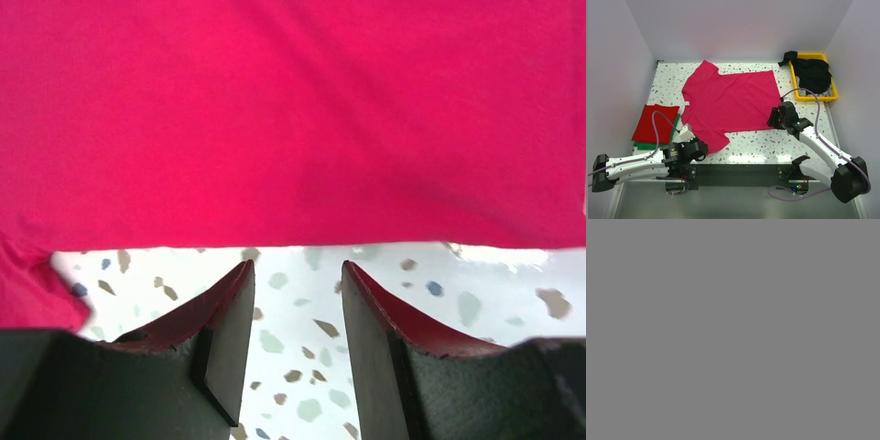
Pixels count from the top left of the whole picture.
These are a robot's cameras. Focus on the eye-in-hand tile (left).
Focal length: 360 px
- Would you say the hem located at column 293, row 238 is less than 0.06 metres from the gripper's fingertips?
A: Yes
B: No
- B: No
